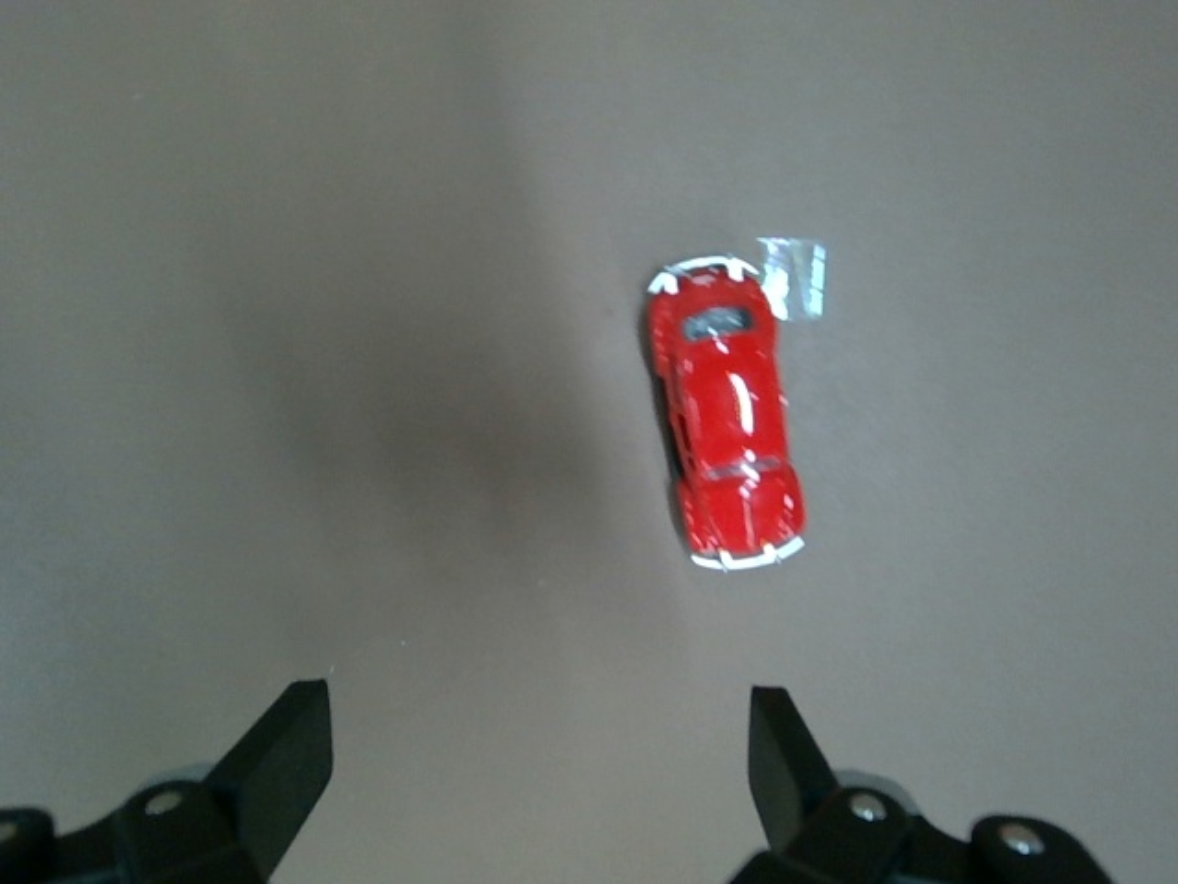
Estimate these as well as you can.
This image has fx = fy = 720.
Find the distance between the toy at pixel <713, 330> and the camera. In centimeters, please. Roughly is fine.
26 cm, roughly.
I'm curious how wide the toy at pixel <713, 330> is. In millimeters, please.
It's about 43 mm across.
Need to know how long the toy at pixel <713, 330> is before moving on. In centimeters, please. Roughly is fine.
12 cm end to end.
